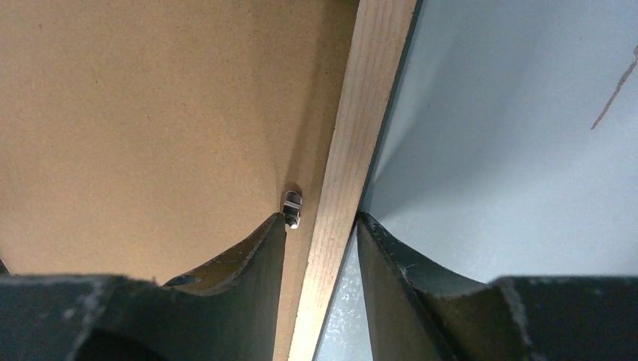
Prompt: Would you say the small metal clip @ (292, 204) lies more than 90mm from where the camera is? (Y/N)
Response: Y

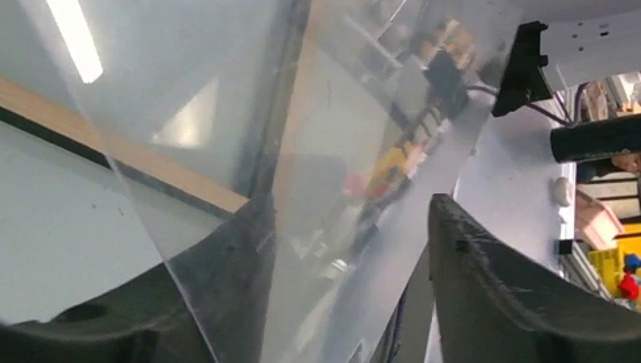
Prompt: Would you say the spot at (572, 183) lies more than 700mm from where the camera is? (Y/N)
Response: Y

